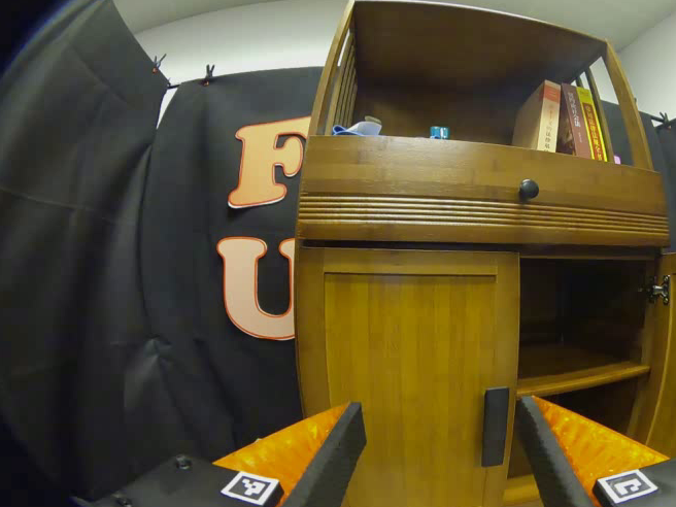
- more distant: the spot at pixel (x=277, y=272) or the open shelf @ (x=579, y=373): spot at pixel (x=277, y=272)
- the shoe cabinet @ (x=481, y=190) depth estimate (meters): 0.380
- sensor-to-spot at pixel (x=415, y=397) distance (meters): 0.370
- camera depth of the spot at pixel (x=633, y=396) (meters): 0.355
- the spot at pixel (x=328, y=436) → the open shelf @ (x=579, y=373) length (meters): 0.531
